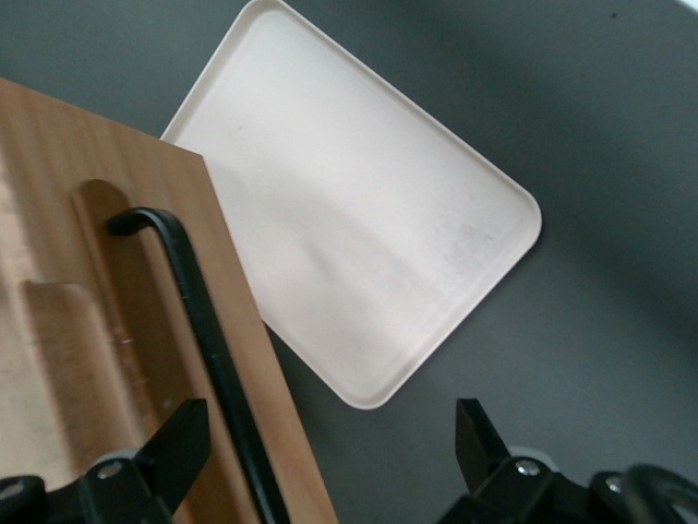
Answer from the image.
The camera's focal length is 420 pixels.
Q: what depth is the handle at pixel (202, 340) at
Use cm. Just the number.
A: 18.8
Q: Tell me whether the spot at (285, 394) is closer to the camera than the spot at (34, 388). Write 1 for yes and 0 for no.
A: 0
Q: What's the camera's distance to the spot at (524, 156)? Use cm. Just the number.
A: 37.4
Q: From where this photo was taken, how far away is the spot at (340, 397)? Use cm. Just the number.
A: 43.6
